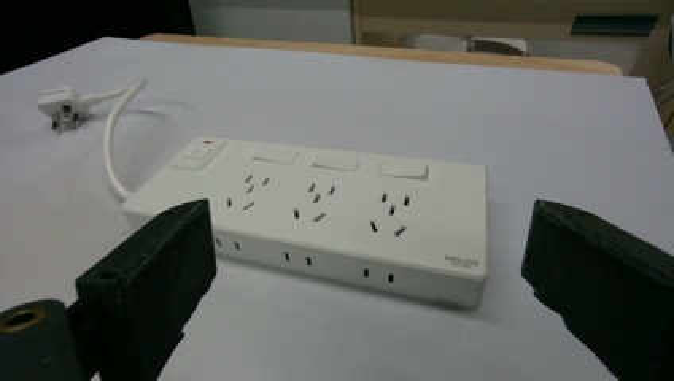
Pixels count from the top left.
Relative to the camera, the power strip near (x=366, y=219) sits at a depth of 7.2 inches.
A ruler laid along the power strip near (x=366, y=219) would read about 8.3 inches.
